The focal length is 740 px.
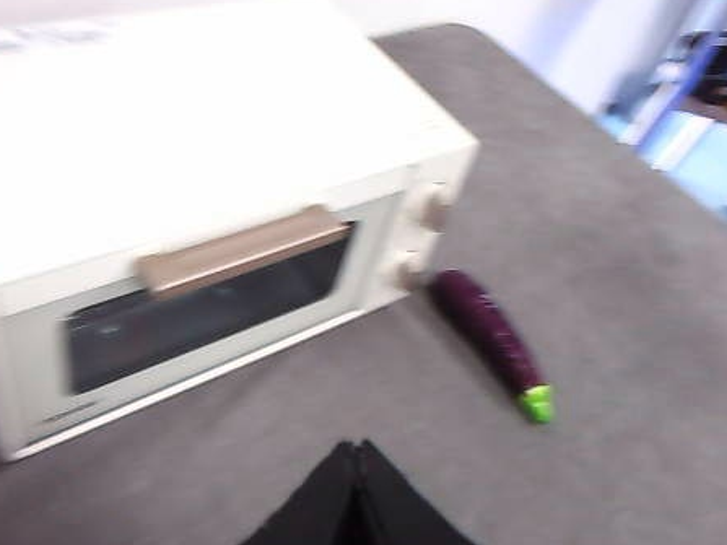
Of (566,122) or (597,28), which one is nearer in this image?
(566,122)

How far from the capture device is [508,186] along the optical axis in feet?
2.90

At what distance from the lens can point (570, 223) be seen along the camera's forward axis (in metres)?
0.86

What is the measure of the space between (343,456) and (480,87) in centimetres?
96.1

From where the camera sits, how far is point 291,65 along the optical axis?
0.56m

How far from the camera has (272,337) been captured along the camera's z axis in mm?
585

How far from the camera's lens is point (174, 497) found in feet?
1.70

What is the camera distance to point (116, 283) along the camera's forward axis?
0.42m

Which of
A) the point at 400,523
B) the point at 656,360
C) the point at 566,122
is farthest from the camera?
the point at 566,122

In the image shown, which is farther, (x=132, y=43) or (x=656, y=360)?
(x=656, y=360)

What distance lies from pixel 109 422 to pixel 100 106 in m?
0.23

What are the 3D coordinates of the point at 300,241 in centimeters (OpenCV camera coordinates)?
(-3.9, -1.9, 45.7)

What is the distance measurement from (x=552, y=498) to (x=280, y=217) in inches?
12.97

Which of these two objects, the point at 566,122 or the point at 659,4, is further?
the point at 659,4

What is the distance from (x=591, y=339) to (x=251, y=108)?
420mm

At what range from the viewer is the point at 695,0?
67.46 inches

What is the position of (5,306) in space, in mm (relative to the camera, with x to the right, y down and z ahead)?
(-185, 18, 381)

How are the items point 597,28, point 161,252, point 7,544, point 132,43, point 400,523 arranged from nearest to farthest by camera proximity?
point 400,523
point 161,252
point 7,544
point 132,43
point 597,28

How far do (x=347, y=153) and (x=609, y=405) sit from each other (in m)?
0.36

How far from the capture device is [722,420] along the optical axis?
70.8cm

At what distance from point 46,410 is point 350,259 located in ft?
0.79

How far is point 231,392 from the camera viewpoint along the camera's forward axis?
0.59 metres

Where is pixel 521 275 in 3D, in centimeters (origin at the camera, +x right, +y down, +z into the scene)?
(16.5, 0.4, 77.8)
